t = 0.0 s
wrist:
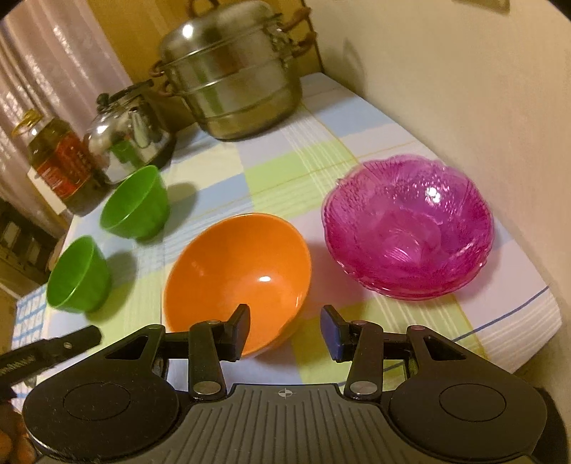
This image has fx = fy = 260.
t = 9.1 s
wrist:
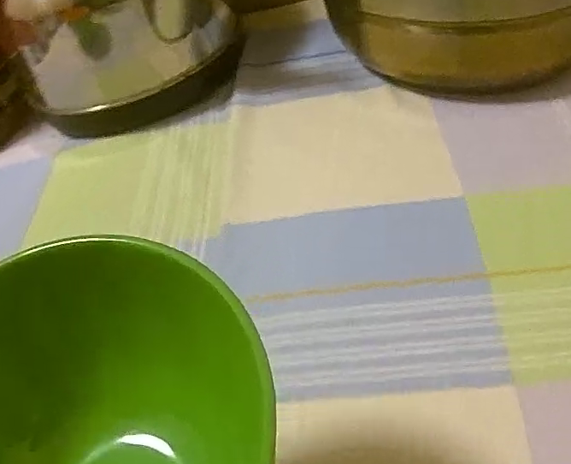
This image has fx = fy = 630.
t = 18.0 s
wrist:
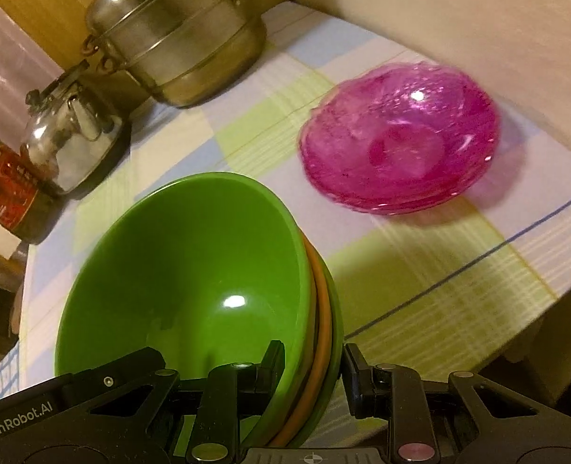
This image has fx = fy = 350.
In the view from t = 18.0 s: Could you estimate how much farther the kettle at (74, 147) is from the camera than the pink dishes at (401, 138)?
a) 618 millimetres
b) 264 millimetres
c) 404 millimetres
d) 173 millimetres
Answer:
b
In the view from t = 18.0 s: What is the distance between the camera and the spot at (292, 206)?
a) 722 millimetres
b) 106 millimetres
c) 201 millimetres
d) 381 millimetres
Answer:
d
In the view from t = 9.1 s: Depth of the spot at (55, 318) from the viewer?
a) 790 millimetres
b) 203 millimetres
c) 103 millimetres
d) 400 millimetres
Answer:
b
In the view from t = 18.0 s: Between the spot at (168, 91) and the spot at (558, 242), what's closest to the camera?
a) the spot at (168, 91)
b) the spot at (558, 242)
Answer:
b
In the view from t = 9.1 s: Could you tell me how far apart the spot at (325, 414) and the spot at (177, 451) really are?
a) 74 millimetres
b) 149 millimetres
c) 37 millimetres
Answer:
b
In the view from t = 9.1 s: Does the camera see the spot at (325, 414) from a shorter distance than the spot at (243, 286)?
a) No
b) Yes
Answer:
b
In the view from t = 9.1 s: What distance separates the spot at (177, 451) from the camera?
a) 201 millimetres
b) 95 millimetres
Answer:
a
